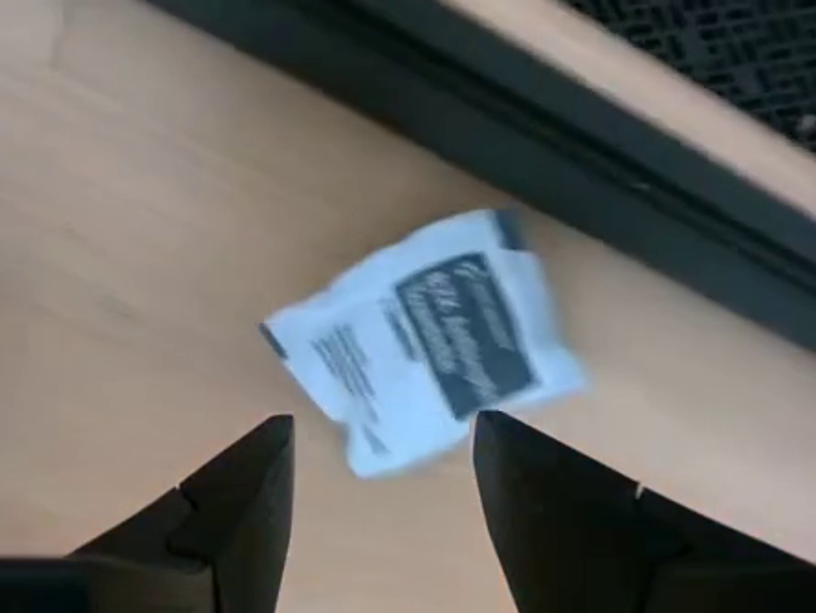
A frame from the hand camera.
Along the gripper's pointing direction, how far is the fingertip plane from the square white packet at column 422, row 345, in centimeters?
1.9 cm.
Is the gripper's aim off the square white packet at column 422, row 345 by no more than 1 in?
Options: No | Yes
Yes
